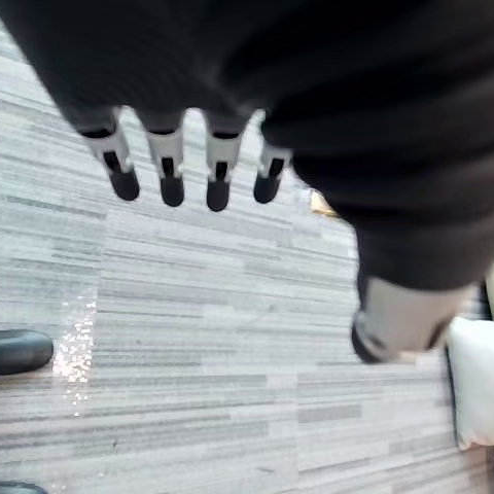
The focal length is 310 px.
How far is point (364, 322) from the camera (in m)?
0.184
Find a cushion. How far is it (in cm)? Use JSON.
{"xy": [489, 350], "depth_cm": 92.6}
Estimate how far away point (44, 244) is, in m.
0.565
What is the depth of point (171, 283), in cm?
65.5
